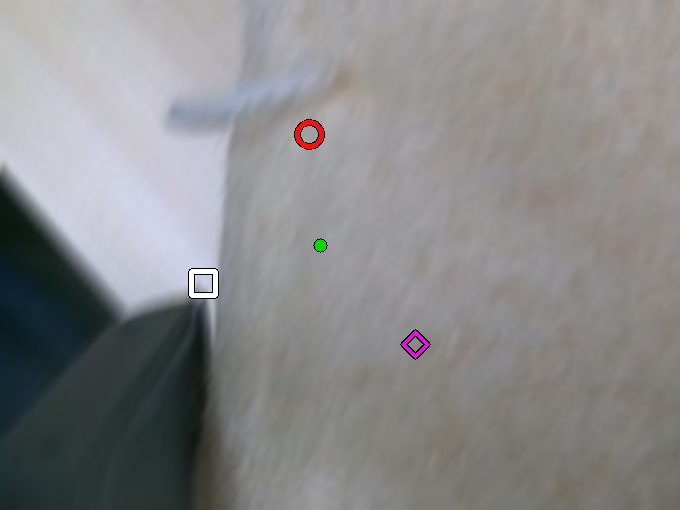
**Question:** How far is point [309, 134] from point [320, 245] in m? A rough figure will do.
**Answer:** about 0.01 m

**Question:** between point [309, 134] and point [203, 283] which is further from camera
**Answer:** point [203, 283]

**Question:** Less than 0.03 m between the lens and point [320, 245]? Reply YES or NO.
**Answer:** NO

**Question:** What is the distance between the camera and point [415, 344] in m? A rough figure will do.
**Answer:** about 0.06 m

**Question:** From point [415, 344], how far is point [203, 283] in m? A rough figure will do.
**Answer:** about 0.22 m

